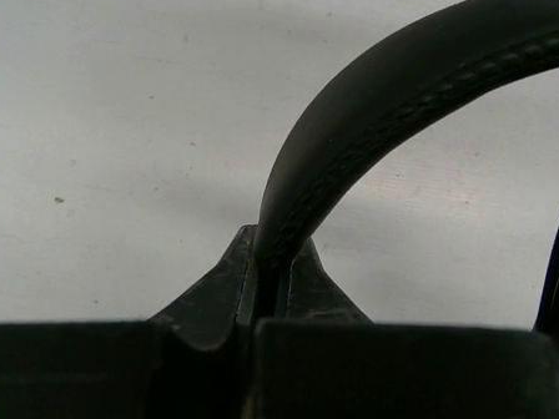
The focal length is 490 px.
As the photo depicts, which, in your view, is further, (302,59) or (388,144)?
(302,59)

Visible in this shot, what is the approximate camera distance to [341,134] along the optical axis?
0.309 ft

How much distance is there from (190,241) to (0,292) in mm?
141

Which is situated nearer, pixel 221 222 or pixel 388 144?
pixel 388 144

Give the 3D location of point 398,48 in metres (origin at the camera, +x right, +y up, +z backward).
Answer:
(0.024, 0.032, -0.094)

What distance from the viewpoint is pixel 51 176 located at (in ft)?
1.203

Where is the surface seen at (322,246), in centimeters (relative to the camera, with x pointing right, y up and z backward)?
(3.3, -2.7, -37.0)

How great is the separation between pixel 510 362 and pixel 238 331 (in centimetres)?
5.3

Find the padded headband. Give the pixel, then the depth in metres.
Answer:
(406, 92), 0.087 metres

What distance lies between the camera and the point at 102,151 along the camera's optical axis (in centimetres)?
36.8

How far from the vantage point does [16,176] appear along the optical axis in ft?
1.200

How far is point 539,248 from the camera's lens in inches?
14.70

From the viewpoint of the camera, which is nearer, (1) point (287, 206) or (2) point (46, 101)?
(1) point (287, 206)

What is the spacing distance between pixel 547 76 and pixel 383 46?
1.136 feet

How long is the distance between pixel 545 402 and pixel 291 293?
0.207 feet

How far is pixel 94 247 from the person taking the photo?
366mm

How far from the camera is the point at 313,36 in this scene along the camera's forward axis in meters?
0.374

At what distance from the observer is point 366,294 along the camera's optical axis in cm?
37.0
